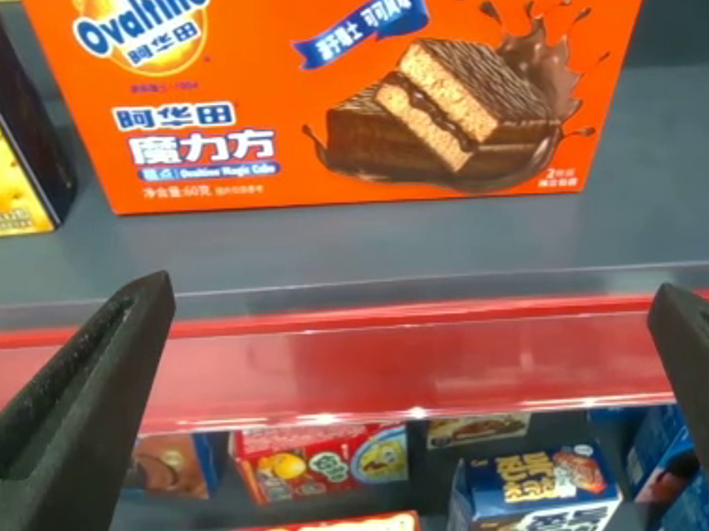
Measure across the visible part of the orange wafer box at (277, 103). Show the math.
Physical span ≈ 17.4 cm
Opposite edges: (68, 103), (608, 103)
Span in pixels = 608 − 68 = 540 px
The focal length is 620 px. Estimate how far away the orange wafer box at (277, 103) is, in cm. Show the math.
Distance from the camera = focal length × physical span ÷ span in pixels = 620 × 17.4 ÷ 540 = 20.0 cm
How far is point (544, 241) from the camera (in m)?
0.220
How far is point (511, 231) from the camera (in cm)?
22.3
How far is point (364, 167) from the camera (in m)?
0.220
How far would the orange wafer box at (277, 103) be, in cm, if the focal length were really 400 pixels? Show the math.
Distance from the camera = focal length × physical span ÷ span in pixels = 400 × 17.4 ÷ 540 = 12.9 cm
